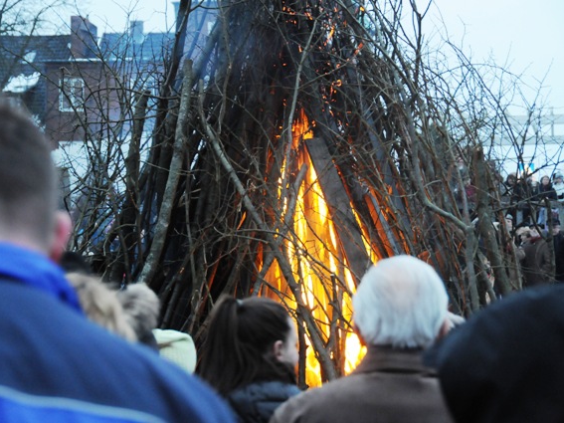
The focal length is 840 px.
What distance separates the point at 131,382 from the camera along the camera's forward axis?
124cm

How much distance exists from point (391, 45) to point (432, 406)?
18.1 ft

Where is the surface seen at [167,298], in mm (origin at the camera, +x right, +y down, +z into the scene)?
(-1118, 846, 8232)

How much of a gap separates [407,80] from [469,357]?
17.2 feet

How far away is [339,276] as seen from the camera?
7399 mm

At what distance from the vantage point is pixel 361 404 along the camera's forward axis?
2.61m

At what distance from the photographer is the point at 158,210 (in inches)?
321

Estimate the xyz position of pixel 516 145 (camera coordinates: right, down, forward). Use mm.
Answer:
(2182, -610, 7836)

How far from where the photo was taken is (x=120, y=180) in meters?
8.61

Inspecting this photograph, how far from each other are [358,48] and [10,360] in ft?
22.4

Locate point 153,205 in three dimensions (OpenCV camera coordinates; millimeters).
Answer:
(-1318, -61, 8654)

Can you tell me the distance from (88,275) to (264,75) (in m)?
6.04

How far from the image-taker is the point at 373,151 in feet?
24.6

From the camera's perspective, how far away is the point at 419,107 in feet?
22.6

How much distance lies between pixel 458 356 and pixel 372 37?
19.7ft

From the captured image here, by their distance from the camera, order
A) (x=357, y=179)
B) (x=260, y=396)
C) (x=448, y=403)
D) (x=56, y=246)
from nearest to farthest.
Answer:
(x=56, y=246), (x=448, y=403), (x=260, y=396), (x=357, y=179)

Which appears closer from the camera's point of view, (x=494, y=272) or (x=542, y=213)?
(x=494, y=272)

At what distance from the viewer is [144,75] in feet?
33.9

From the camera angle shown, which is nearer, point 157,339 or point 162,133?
point 157,339

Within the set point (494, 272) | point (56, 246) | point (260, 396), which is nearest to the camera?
point (56, 246)

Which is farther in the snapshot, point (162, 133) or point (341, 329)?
point (162, 133)

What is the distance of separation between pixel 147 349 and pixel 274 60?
7148mm

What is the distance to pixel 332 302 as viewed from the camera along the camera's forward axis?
6.81m
